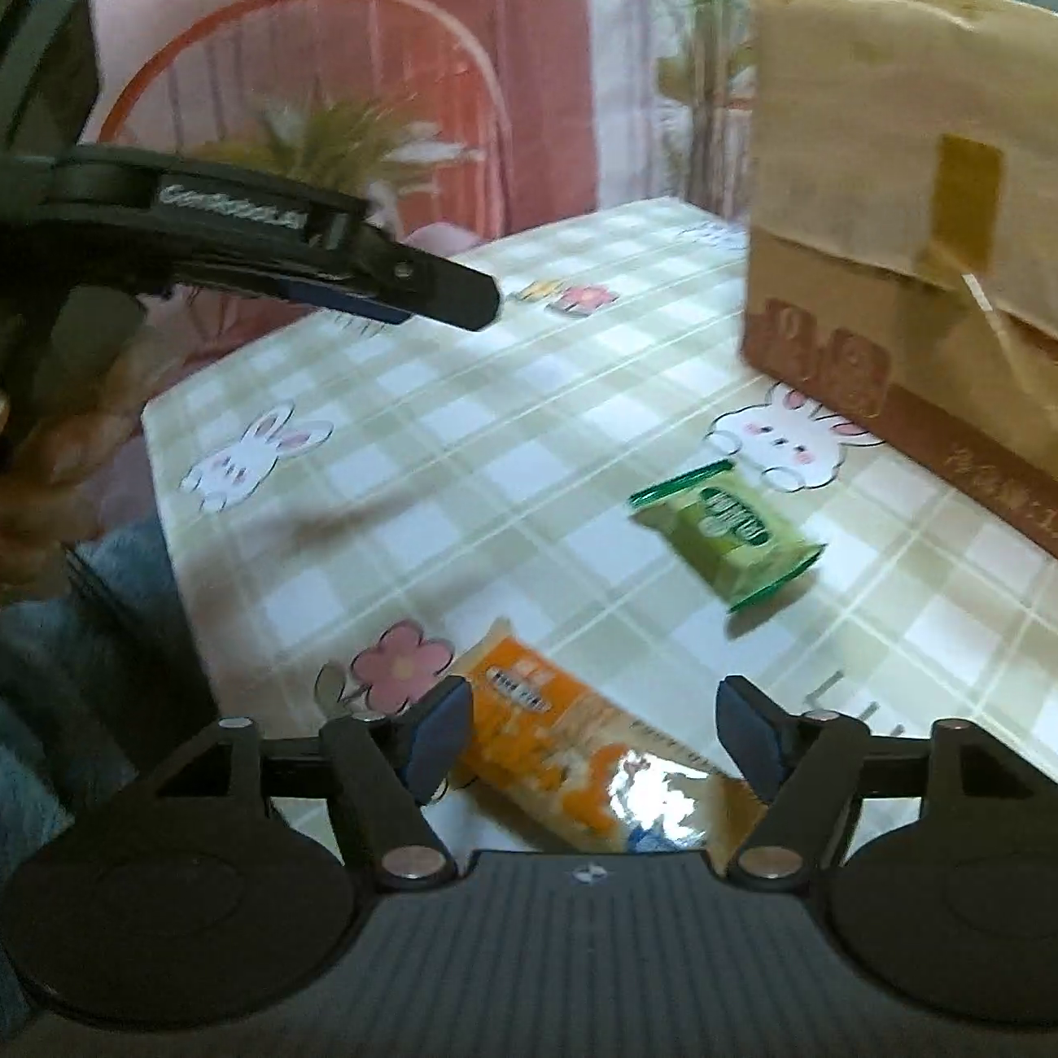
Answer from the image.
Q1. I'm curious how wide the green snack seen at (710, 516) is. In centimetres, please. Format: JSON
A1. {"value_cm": 3.9}

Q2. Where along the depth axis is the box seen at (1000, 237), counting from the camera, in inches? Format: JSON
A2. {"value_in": 6.8}

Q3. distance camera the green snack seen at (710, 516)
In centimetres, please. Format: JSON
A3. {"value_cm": 23.4}

